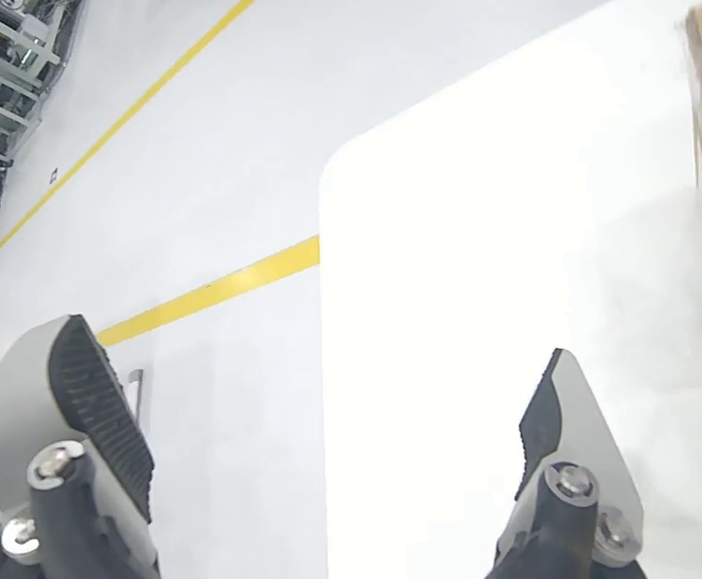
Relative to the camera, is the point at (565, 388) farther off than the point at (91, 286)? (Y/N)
N.
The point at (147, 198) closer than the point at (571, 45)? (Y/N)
N.
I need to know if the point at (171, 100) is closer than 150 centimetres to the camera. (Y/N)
N.
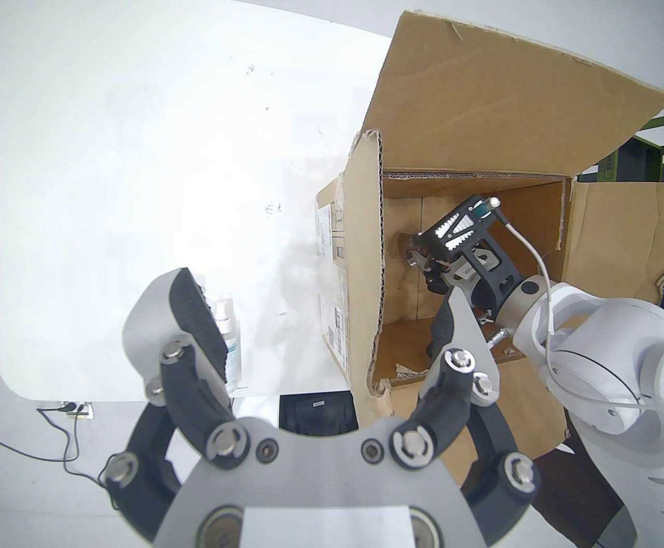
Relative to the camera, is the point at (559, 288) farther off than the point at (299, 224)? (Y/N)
N.
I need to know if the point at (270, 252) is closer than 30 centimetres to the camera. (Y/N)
N.
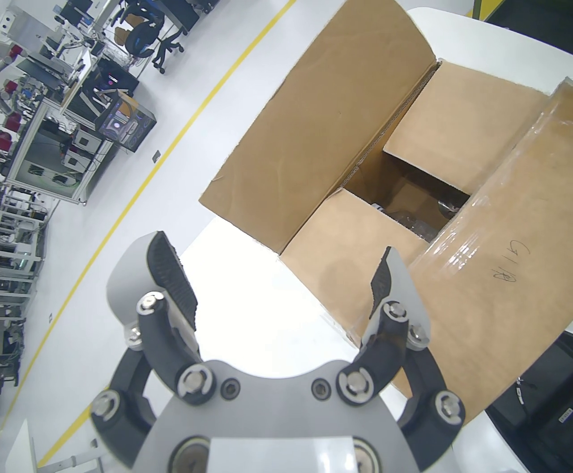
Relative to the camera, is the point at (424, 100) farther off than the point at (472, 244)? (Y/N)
Y.
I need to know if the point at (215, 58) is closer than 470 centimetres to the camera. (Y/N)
Y.
